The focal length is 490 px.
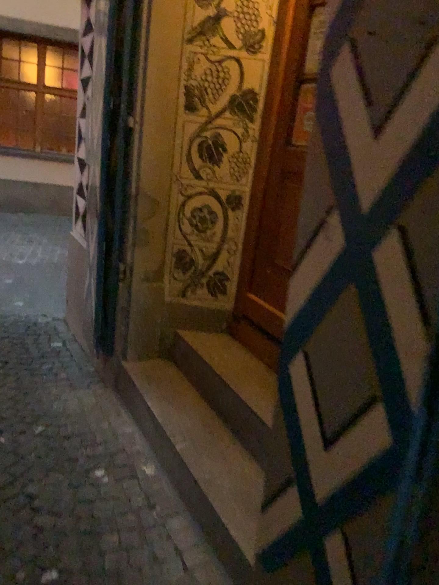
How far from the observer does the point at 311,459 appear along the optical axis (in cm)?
103

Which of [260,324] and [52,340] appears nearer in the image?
[260,324]

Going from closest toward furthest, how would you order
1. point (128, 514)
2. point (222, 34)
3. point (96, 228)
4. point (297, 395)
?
1. point (297, 395)
2. point (128, 514)
3. point (222, 34)
4. point (96, 228)

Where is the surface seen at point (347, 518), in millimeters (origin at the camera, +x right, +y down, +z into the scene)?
(248, 448, 936)

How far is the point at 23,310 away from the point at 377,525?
12.3ft

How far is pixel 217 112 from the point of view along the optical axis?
242 centimetres

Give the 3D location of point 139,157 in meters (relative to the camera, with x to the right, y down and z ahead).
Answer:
(-0.40, -0.65, 2.45)

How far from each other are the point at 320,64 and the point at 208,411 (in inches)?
66.9

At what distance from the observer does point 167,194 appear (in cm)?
254

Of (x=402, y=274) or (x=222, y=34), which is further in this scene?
(x=222, y=34)

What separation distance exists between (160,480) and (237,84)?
6.09 feet

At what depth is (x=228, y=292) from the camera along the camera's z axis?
2686 millimetres

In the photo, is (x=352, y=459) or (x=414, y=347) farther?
(x=352, y=459)

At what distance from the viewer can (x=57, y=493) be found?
193 centimetres

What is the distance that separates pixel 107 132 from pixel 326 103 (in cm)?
188

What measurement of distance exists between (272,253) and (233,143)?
0.60 meters

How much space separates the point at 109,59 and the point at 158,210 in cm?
79

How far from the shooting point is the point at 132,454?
2.19 m

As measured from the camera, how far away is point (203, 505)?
1795 mm

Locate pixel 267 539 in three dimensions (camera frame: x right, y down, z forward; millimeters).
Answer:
(147, 763, 1464)

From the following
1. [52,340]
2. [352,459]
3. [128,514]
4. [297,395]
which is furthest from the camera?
[52,340]

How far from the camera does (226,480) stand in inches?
71.4

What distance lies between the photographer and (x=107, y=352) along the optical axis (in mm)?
2676
